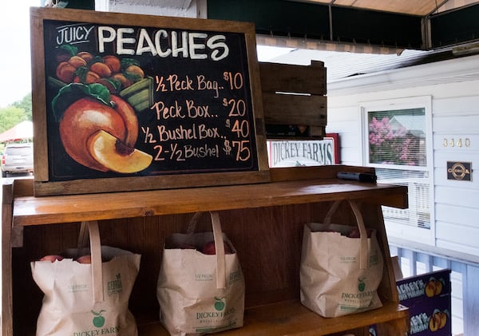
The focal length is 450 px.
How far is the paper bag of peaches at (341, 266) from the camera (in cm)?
123.6
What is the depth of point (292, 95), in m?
1.52
